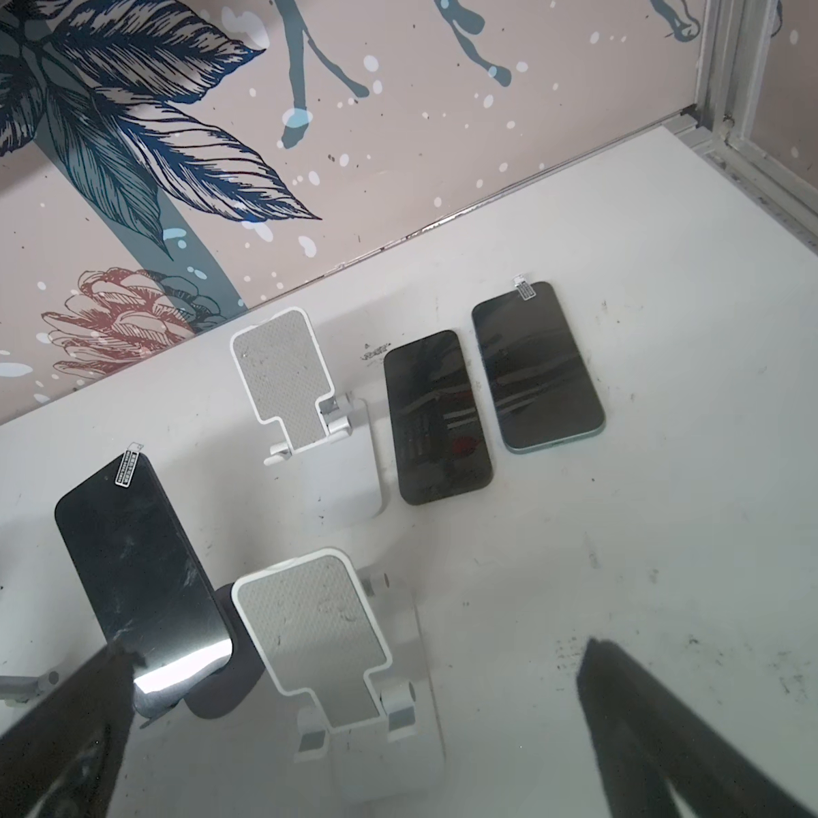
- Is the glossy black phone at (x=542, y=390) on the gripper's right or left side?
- right
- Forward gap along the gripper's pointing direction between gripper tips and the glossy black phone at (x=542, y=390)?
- 252 mm
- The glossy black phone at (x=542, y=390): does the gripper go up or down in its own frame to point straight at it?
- down
